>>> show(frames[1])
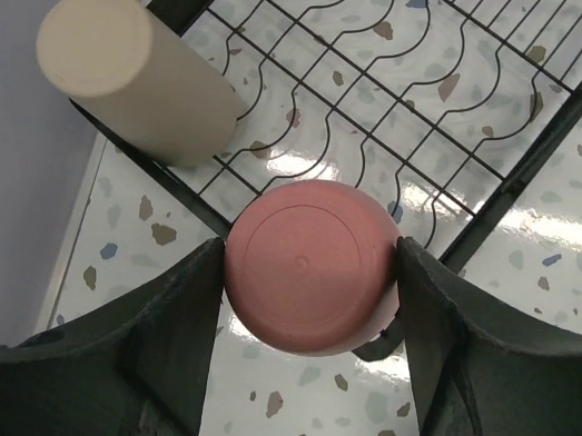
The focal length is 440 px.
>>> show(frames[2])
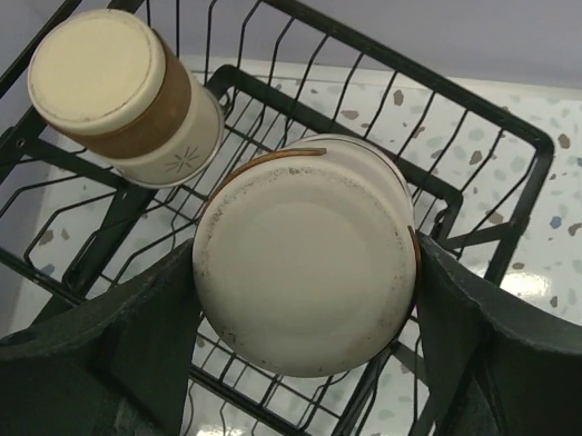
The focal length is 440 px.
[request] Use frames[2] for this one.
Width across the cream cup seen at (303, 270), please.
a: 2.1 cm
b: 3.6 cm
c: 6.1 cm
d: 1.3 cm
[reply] c
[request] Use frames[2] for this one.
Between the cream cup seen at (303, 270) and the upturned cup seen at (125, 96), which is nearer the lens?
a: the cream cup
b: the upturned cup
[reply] a
